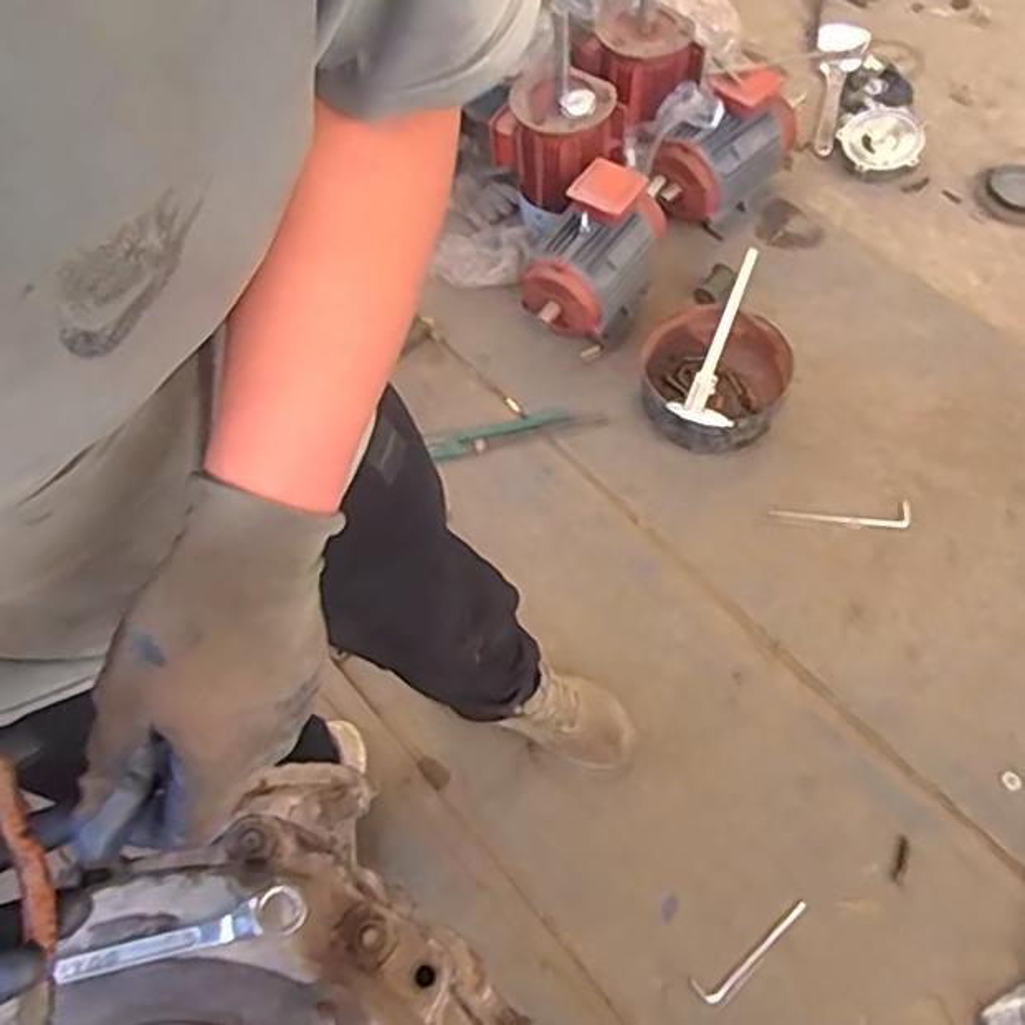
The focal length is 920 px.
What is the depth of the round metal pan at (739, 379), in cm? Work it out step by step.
Edges: (641, 376), (793, 376)
Real span ≈ 26.2 cm
Span in the image = 793 − 641 = 152 px
Distance = focal length × real span / span in the image = 920 × 26.2 / 152 = 158.6 cm
